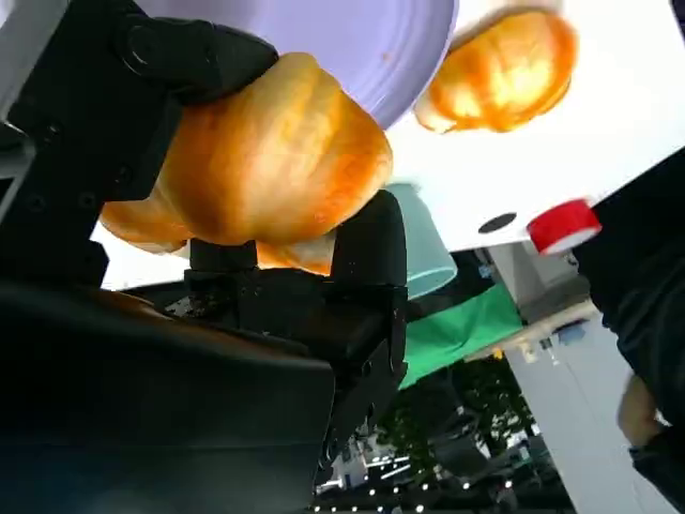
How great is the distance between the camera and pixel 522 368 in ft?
7.97

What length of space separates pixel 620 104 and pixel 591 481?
94.54 inches

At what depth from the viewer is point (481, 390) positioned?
2.82 metres

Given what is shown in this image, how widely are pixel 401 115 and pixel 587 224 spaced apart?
45.4cm

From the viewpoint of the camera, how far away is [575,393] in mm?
2160

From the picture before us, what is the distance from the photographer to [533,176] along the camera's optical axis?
1.562ft

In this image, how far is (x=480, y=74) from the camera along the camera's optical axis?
24.4 cm

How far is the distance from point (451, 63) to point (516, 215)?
0.38 m

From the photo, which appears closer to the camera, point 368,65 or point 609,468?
point 368,65

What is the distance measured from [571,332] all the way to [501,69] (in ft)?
7.33

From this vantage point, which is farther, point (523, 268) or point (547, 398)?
point (547, 398)

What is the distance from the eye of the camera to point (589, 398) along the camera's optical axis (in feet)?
6.89

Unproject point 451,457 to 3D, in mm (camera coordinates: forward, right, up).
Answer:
(2101, 547, -992)

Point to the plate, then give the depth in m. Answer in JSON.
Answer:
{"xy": [353, 42], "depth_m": 0.227}

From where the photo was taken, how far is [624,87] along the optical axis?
0.36 metres

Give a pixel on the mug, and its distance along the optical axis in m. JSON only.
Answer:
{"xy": [422, 251], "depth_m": 0.363}

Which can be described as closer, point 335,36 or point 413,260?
point 335,36

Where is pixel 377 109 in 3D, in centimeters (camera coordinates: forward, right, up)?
(26.3, 2.2, 9.5)

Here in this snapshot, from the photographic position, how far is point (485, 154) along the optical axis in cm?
39.5
